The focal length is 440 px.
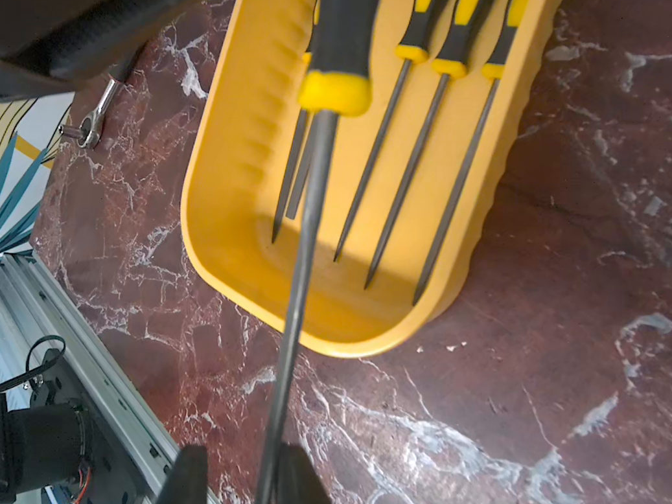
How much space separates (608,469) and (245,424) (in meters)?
0.19

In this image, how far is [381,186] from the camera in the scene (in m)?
0.26

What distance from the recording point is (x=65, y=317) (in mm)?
435

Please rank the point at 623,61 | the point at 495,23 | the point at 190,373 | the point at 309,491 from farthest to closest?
the point at 190,373 → the point at 495,23 → the point at 623,61 → the point at 309,491

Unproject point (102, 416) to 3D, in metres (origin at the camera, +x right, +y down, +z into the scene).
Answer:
(-0.214, 0.141, 0.374)

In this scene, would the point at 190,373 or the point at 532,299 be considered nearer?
the point at 532,299

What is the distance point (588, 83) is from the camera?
0.22m

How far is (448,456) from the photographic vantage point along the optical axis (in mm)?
238

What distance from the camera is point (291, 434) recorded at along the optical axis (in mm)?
281

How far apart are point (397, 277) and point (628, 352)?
0.317ft

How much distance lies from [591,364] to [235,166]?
0.21 meters

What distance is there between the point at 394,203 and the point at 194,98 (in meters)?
0.21

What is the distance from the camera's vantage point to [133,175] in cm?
39.7

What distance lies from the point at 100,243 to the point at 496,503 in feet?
1.26

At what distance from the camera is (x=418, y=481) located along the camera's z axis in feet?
0.80

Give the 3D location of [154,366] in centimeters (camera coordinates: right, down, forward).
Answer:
(-15.5, 9.1, 35.4)

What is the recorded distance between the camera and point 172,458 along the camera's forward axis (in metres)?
0.33

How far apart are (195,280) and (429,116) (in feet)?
0.68

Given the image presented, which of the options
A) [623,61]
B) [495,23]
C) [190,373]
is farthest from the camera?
[190,373]

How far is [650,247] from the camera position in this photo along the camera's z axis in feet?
0.68

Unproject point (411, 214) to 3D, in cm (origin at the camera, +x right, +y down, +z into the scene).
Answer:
(3.8, -2.0, 25.2)

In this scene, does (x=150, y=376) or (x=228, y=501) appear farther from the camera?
(x=150, y=376)

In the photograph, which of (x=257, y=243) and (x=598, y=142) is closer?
(x=598, y=142)
